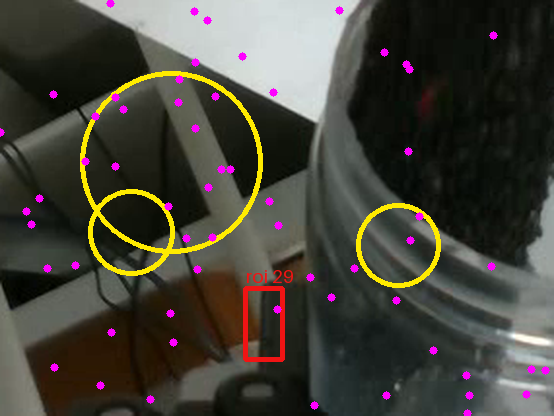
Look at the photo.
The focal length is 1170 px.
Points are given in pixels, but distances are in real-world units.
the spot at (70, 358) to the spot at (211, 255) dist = 0.21 metres
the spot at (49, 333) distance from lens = 1.35 metres
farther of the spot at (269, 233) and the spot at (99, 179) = The spot at (99, 179)
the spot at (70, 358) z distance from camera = 1.34 metres
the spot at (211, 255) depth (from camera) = 1.29 metres
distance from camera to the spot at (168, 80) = 1.30 metres
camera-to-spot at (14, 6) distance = 1.47 metres
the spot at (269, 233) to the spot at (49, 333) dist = 0.28 metres
